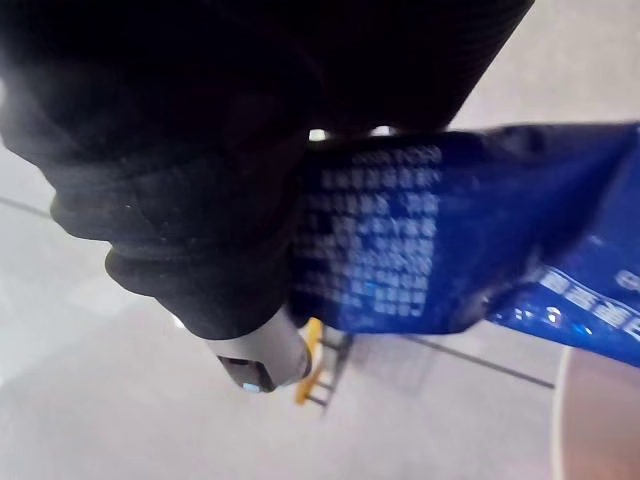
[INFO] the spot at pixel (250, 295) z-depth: 2.8 inches.
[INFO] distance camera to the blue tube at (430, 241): 3.3 inches.
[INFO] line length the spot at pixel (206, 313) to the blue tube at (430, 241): 2.4 inches.
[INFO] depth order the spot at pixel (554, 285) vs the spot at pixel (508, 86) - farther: The spot at pixel (508, 86).
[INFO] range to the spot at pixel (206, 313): 2.8 inches.
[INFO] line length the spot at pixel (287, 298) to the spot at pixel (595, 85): 13.4 inches.
